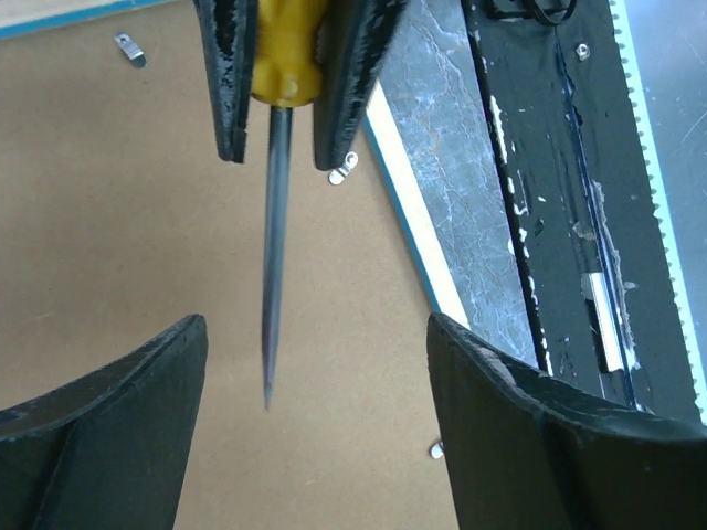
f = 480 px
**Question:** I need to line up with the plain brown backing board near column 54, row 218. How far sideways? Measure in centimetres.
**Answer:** left 13.5cm

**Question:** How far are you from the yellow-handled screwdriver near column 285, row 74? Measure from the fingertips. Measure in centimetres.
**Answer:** 8.1cm

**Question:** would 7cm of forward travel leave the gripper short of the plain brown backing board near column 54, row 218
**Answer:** yes

